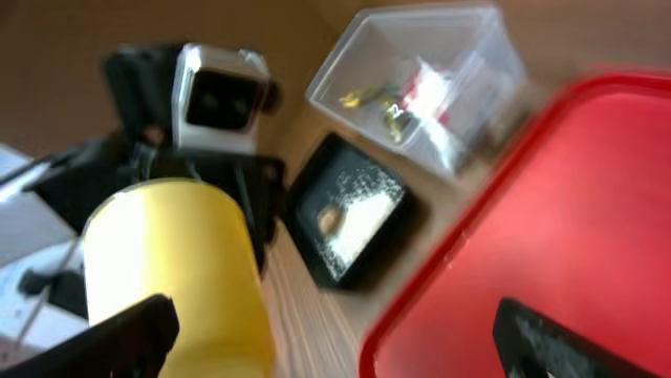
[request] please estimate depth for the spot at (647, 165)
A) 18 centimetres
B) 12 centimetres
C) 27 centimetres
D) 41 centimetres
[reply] C
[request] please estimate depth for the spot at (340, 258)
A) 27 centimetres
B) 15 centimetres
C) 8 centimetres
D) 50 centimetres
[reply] D
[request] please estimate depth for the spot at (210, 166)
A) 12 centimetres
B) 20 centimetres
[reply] B
